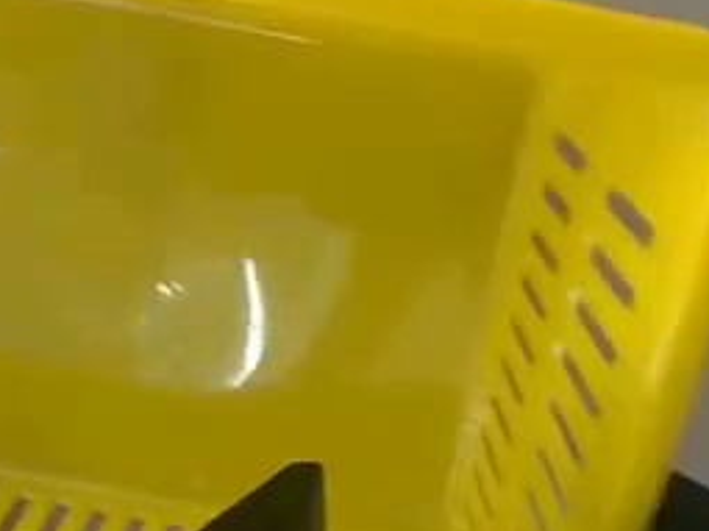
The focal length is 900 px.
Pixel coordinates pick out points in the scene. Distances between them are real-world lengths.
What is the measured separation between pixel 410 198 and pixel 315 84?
1.01 inches

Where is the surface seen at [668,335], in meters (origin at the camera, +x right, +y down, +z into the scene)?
(0.030, 0.007, 0.083)

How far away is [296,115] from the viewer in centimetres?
15.9

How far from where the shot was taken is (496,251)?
0.164 m

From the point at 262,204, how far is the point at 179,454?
61mm

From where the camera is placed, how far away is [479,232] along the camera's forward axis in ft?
0.536

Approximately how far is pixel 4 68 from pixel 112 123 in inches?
0.79

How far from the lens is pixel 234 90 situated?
0.159 m

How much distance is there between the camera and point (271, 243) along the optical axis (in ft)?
0.555

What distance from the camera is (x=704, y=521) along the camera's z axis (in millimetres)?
84

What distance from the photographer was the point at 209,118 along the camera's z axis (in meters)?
0.161

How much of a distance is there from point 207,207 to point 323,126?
2.7 cm

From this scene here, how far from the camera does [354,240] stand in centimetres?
16.7

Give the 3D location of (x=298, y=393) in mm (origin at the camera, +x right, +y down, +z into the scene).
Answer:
(-11, 26, 183)

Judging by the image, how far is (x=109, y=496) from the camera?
0.632 ft

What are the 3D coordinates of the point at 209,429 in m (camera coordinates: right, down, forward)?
(-0.030, 0.035, 0.189)
